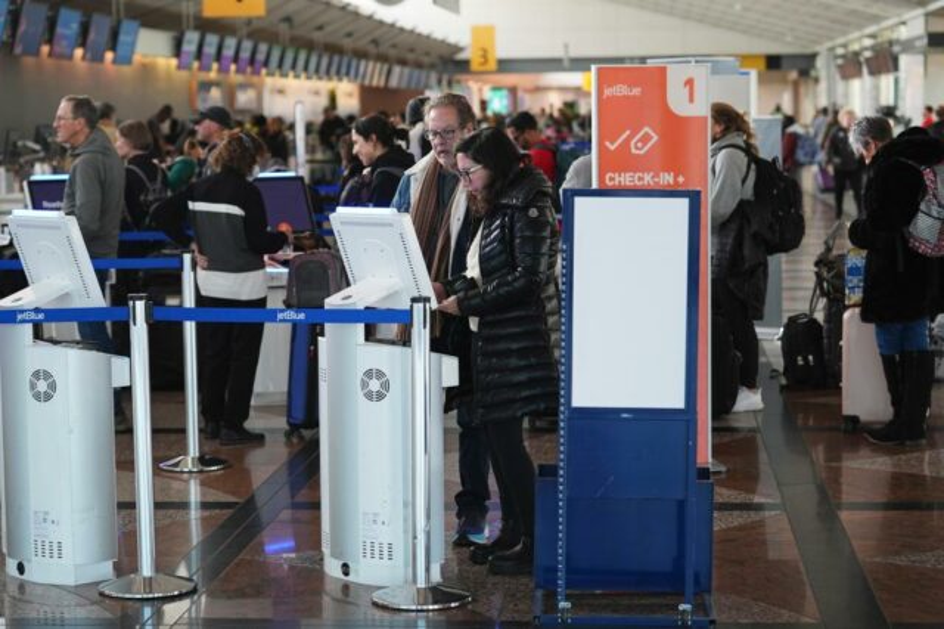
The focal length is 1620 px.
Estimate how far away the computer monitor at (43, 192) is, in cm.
910.2
